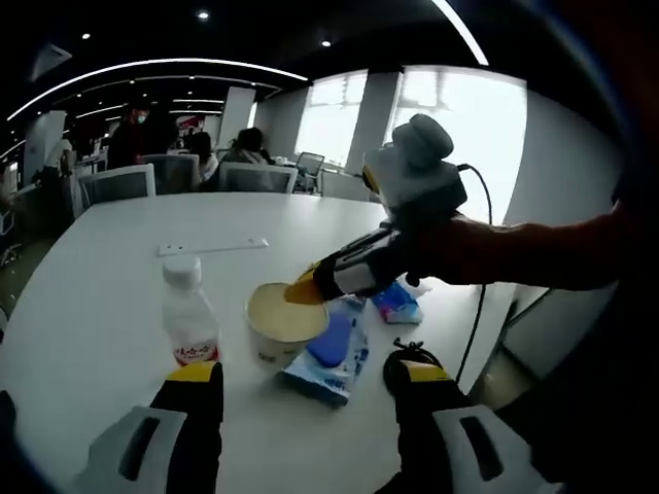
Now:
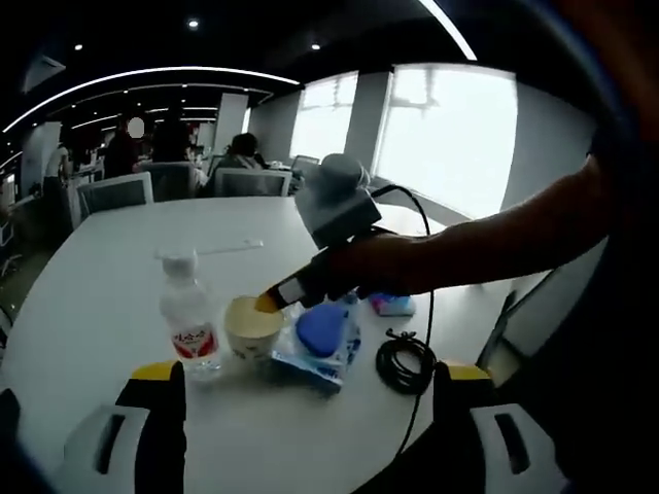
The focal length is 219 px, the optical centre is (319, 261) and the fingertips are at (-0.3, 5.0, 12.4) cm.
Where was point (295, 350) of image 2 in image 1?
[302, 361]
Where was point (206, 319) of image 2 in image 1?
[209, 333]
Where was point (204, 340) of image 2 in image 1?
[208, 354]
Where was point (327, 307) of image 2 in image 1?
[335, 315]
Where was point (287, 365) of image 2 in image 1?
[294, 378]
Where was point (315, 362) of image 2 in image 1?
[322, 373]
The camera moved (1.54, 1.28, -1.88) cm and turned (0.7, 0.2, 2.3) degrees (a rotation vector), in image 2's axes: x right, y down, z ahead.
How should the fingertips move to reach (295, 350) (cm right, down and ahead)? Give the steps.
In image 1: (302, 361)
Lens distortion: too large to triangulate
Estimated depth ≈ 30.7 cm
Right of the camera ≈ -3.7 cm
Down from the camera ≈ 13.3 cm
Offset = (right, down, depth) − fingertips = (-3.7, 13.3, 30.7) − (-0.3, 5.0, 12.4) = (-3.4, 8.3, 18.3) cm
Between the fingers? no
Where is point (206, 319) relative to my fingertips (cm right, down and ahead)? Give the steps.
In image 1: (209, 333)
Lens distortion: too large to triangulate
Estimated depth ≈ 18.4 cm
Right of the camera ≈ -10.9 cm
Down from the camera ≈ 5.6 cm
Offset = (right, down, depth) − fingertips = (-10.9, 5.6, 18.4) − (-0.3, 5.0, 12.4) = (-10.6, 0.6, 6.0) cm
Between the fingers? no
